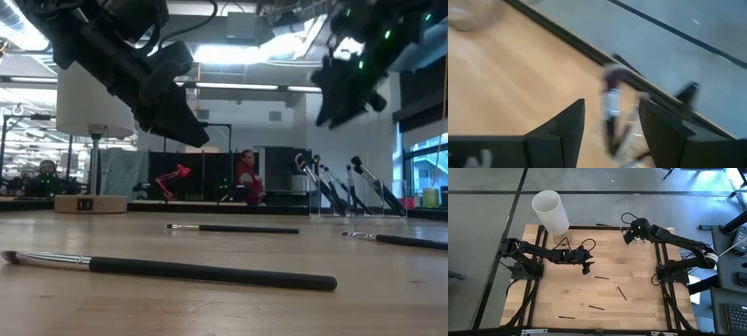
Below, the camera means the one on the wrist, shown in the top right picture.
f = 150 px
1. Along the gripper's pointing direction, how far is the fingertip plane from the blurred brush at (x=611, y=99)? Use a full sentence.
Only counting the approach direction, the blurred brush at (x=611, y=99) is forward of the fingertip plane by 3.1 inches.
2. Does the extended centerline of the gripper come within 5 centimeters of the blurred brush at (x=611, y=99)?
yes
